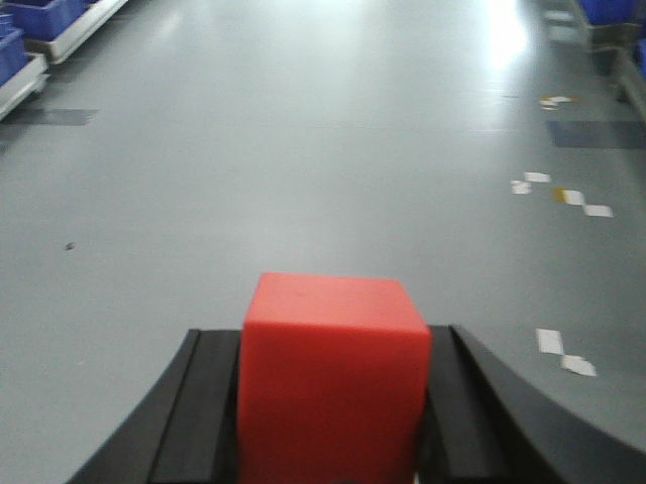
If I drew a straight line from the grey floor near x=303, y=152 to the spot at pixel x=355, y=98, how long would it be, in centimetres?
43.5 centimetres
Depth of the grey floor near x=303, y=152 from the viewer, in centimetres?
186.0 centimetres
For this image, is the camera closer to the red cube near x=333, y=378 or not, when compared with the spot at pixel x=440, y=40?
Yep
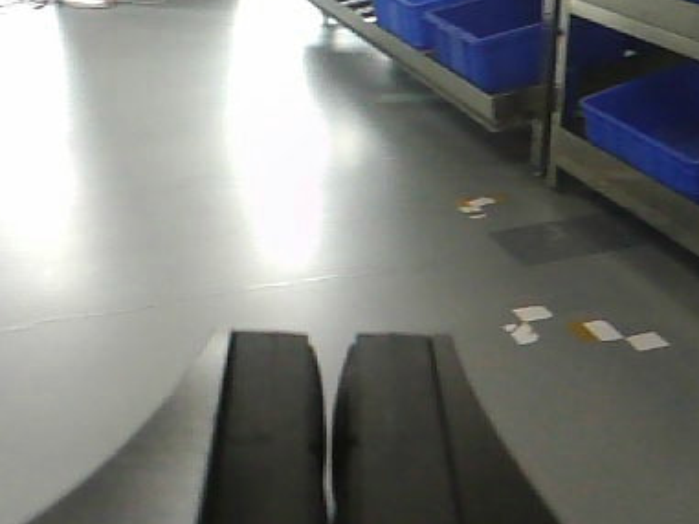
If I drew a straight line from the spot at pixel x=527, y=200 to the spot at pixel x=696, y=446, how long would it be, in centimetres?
92.6 centimetres
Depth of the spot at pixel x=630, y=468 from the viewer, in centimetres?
148.6 centimetres
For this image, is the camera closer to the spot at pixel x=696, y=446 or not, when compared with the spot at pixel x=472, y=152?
Yep
